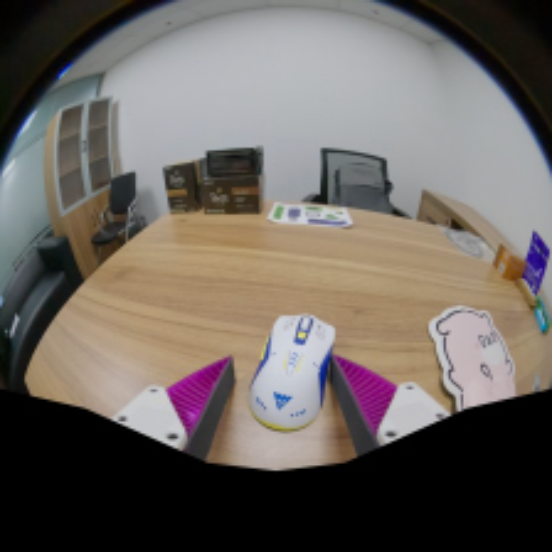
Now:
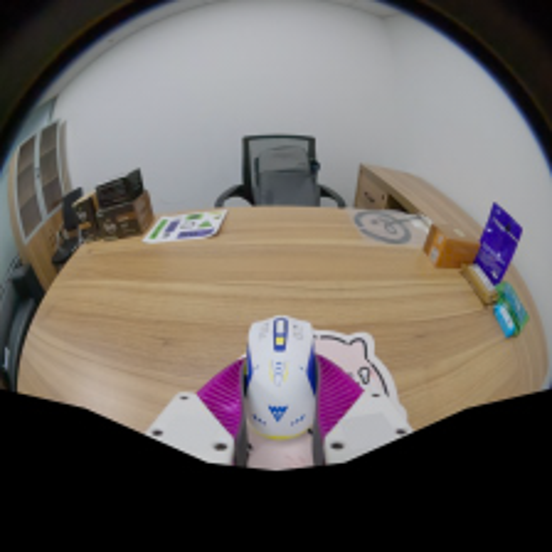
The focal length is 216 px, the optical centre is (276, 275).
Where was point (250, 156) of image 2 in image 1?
[328, 168]
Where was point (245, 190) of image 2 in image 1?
[322, 200]
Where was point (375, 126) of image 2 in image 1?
[433, 155]
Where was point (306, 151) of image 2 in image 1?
[381, 171]
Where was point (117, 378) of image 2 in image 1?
hidden
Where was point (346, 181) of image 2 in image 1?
[405, 204]
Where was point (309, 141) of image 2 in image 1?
[381, 162]
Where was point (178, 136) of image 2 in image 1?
[249, 138]
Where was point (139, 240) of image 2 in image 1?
[258, 218]
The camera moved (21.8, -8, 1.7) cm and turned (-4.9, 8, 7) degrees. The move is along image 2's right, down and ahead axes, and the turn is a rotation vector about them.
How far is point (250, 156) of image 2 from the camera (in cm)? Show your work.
Match in image 1: (328, 168)
Lens distortion: too large to triangulate
Depth ~ 110.0 cm
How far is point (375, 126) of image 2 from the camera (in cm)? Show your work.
Match in image 1: (433, 155)
Lens distortion: too large to triangulate
Depth ~ 121.5 cm
